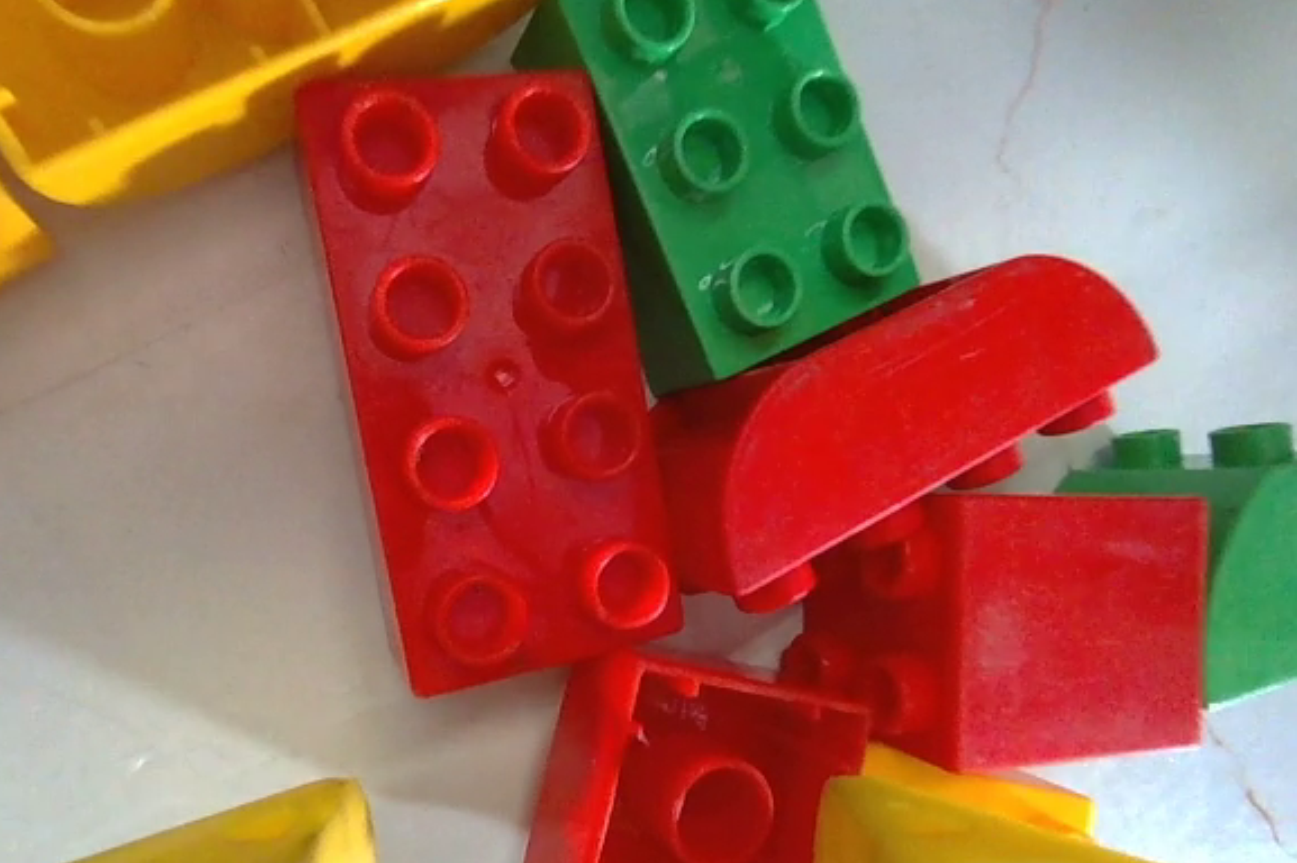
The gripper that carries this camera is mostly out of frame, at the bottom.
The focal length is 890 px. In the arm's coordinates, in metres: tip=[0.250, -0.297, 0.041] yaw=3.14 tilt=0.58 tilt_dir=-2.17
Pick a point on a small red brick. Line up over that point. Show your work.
Small red brick: at (691, 823)
Where the gripper would land: (587, 818)
Offset right in the picture ≈ 0.013 m
Offset up in the picture ≈ -0.002 m
Picture right, in the arm's axes = (cos(yaw), sin(yaw)) = (cos(3.14), sin(3.14)) = (-1.000, 0.002)
Picture up, in the arm's axes = (-sin(yaw), cos(yaw)) = (-0.002, -1.000)
Move = offset right × picture right + offset up × picture up = 0.013 × (-1.000, 0.002) + (-0.002) × (-0.002, -1.000) = (-0.013, 0.002) m
Goal = tip + move = (0.250, -0.297) + (-0.013, 0.002) = (0.237, -0.295) m
Length of the move = √((-0.013)² + 0.002²) = 0.013 m
Lined up to begin with (within 0.02 m)? 0.013 < 0.02, so yes
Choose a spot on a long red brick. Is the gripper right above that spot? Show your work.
Long red brick: at (479, 371)
Where the gripper would land: (587, 818)
Offset right in the picture ≈ -0.011 m
Offset up in the picture ≈ 0.048 m
Picture right, in the arm's axes = (cos(yaw), sin(yaw)) = (cos(3.14), sin(3.14)) = (-1.000, 0.002)
Picture up, in the arm's axes = (-sin(yaw), cos(yaw)) = (-0.002, -1.000)
Move = offset right × picture right + offset up × picture up = -0.011 × (-1.000, 0.002) + 0.048 × (-0.002, -1.000) = (0.011, -0.048) m
Goal = tip + move = (0.250, -0.297) + (0.011, -0.048) = (0.261, -0.345) m
Length of the move = √(0.011² + (-0.048)²) = 0.049 m
Lined up (within 0.02 m)? 0.049 ≥ 0.02, so no
